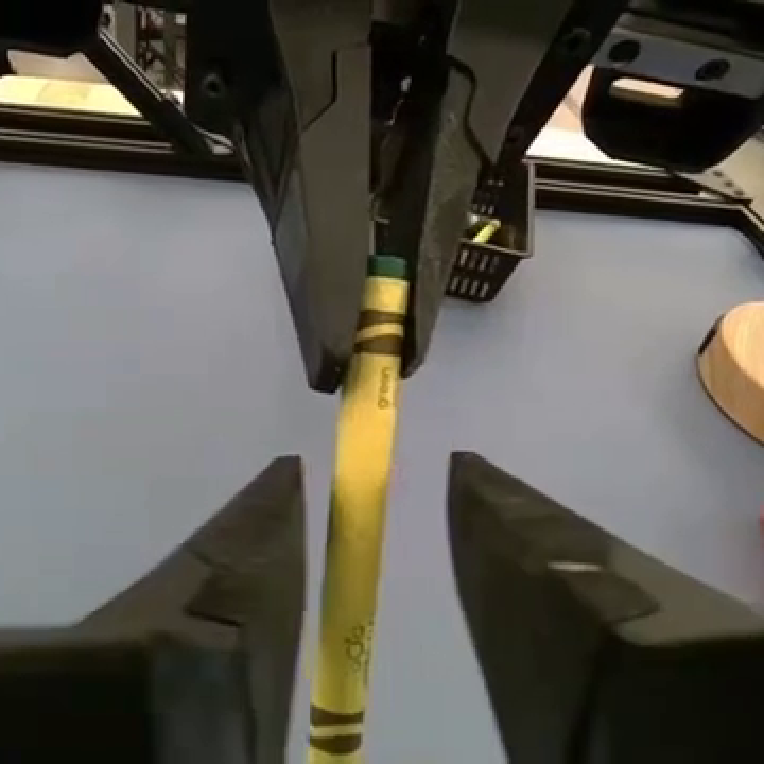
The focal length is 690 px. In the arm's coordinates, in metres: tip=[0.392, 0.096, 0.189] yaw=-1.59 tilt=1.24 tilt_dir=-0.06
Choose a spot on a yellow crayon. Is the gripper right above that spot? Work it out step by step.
Yellow crayon: at (351, 510)
Where the gripper would land: (375, 494)
Offset right in the picture ≈ -0.004 m
Offset up in the picture ≈ -0.002 m
Picture right, in the arm's axes = (cos(yaw), sin(yaw)) = (cos(-1.59), sin(-1.59)) = (-0.019, -1.000)
Picture up, in the arm's axes = (-sin(yaw), cos(yaw)) = (1.000, -0.019)
Move = offset right × picture right + offset up × picture up = -0.004 × (-0.019, -1.000) + (-0.002) × (1.000, -0.019) = (-0.002, 0.004) m
Goal = tip + move = (0.392, 0.096) + (-0.002, 0.004) = (0.390, 0.100) m
Distance to move = √((-0.002)² + 0.004²) = 0.004 m
Lined up (within 0.02 m)? 0.004 < 0.02, so yes
